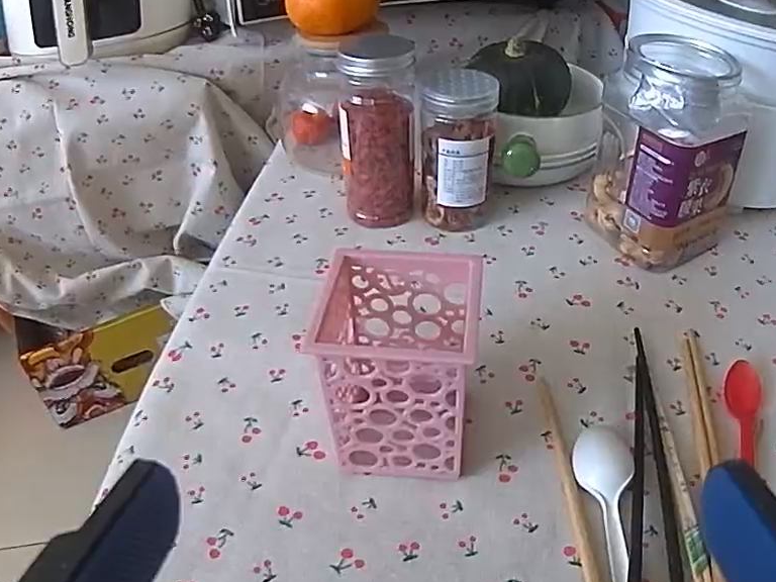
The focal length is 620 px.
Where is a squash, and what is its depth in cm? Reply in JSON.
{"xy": [534, 75], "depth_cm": 51.4}
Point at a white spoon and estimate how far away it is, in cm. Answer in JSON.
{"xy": [601, 462], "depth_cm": 32.0}
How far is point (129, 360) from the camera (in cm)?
70.6
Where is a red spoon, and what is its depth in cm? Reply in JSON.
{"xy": [742, 389], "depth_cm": 36.4}
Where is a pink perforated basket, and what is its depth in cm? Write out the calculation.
Pixel: (393, 325)
Opposite edges: (378, 474), (397, 252)
Size in the image = sqrt((397 - 378)^2 + (474 - 252)^2) = 223 px
Physical size ≈ 11.9 cm
Depth = focal length * physical size / size in the image = 620 * 11.9 / 223 = 33.1 cm
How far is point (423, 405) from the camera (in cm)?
28.9
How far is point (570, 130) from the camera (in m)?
0.502
